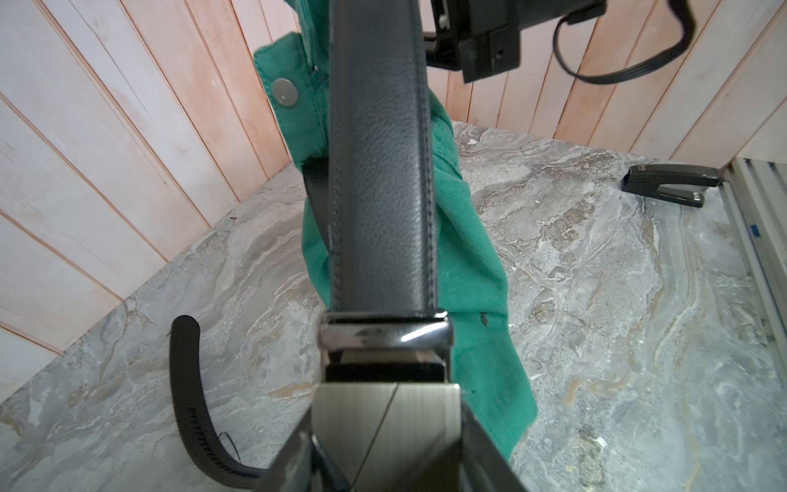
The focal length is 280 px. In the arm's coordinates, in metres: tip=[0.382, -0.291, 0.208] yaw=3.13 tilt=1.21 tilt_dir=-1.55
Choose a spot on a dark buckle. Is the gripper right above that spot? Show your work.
Dark buckle: pixel (385, 409)
Going straight down, the gripper lands at: (406, 474)
Gap right in the image ≈ 0.003 m
Gap up in the image ≈ -0.009 m (measured in the arm's xy plane; from this camera angle, the point appears above the landing spot)
Image right, in the arm's axes = (cos(yaw), sin(yaw)) = (cos(3.13), sin(3.13)) = (-1.000, 0.012)
Image up, in the arm's axes = (-sin(yaw), cos(yaw)) = (-0.012, -1.000)
Move = gap right * image right + gap up * image up = 0.003 * (-1.000, 0.012) + (-0.009) * (-0.012, -1.000) = (-0.003, 0.009) m
Goal = tip + move = (0.382, -0.291) + (-0.003, 0.009) = (0.379, -0.282) m
Length of the move = sqrt((-0.003)^2 + 0.009^2) = 0.009 m
Lined up (within 0.02 m)? 0.009 < 0.02, so yes
